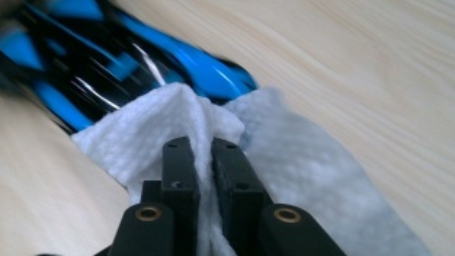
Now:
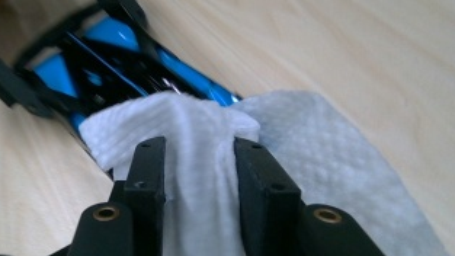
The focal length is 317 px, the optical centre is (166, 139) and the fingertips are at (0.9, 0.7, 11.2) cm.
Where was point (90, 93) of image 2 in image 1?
[55, 63]
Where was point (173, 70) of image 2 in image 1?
[137, 32]
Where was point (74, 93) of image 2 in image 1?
[41, 66]
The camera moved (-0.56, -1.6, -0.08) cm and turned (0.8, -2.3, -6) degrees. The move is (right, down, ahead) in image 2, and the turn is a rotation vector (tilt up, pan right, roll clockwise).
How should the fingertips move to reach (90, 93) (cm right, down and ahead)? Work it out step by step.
Same point in image 1: (55, 63)
Lens distortion: small
Corrected for the turn = (55, 63) rotated by (-0.8, 2.3, 6) degrees = (78, 58)
Parallax in y = 58 - 93 = -35 px
Pixels from centre = 58 - 139 = -81 px
Depth = (focal length * move down - pixels from centre * move ahead) / parallax = (317 * (-1.6) - (-81) * (-0.08)) / (-35) = (-507.2 - 6.48) / (-35) = -513.68 / (-35) = 14.7 cm
Right of the camera = (x - centre x) * depth / focal length = (90 - 166) * 14.7 / 317 = -3.5 cm
Down from the camera = (y - centre y) * depth / focal length = (93 - 139) * 14.7 / 317 = -2.1 cm
From the fingertips = (right, down, depth) - fingertips = (-3.5, -2.1, 14.7) - (0.9, 0.7, 11.2) = (-4.4, -2.8, 3.5) cm
Between the fingers? no
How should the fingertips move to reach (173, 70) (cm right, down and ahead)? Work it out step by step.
Same point in image 1: (137, 32)
Lens distortion: small
Corrected for the turn = (137, 32) rotated by (-0.8, 2.3, 6) degrees = (161, 35)
Parallax in y = 35 - 70 = -35 px
Pixels from centre = 35 - 139 = -104 px
Depth = (focal length * move down - pixels from centre * move ahead) / parallax = (317 * (-1.6) - (-104) * (-0.08)) / (-35) = (-507.2 - 8.32) / (-35) = -515.52 / (-35) = 14.7 cm
Right of the camera = (x - centre x) * depth / focal length = (173 - 166) * 14.7 / 317 = 0.3 cm
Down from the camera = (y - centre y) * depth / focal length = (70 - 139) * 14.7 / 317 = -3.2 cm
From the fingertips = (right, down, depth) - fingertips = (0.3, -3.2, 14.7) - (0.9, 0.7, 11.2) = (-0.6, -3.9, 3.5) cm
Between the fingers? no
